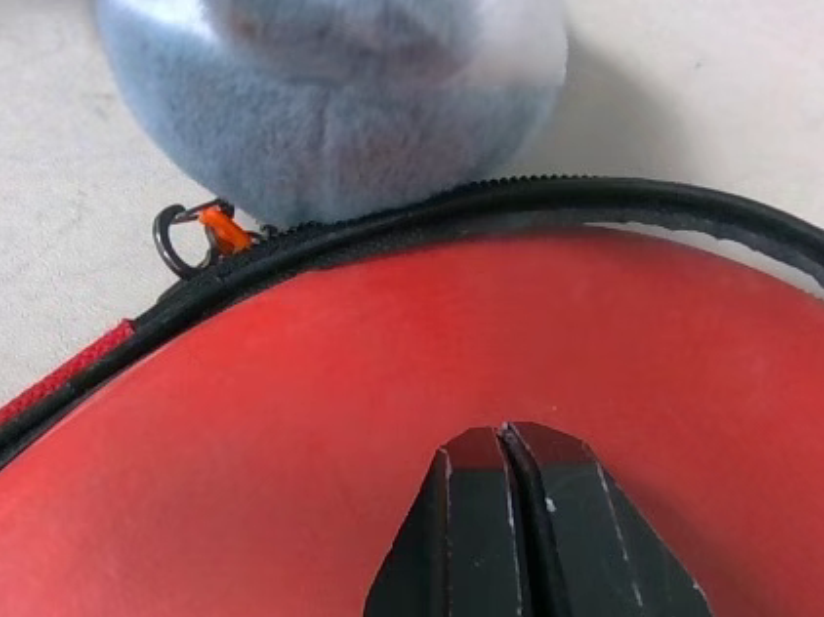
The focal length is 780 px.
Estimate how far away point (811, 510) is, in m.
0.100
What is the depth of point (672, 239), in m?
0.124
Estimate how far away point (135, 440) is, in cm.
10.9
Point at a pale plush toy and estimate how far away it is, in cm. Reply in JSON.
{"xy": [319, 75], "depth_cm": 9.9}
